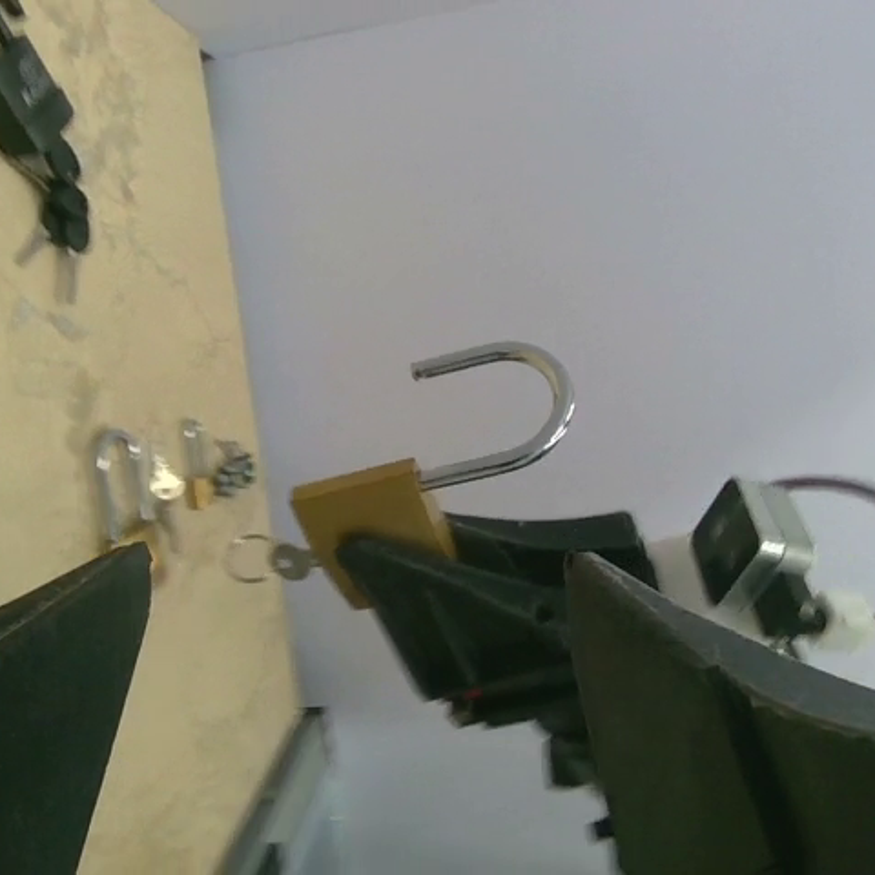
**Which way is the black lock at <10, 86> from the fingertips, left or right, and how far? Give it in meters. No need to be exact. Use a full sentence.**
The horizontal offset in the image from the tool tip to the black lock at <10, 86> is 0.19 m left.

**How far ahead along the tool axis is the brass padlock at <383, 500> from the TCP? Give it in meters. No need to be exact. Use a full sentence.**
Looking down the gripper's axis, the fingertips are behind the brass padlock at <383, 500> by 0.08 m.

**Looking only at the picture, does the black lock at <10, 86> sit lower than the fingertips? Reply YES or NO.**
NO.

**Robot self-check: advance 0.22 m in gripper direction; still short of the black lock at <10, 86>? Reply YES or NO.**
YES.

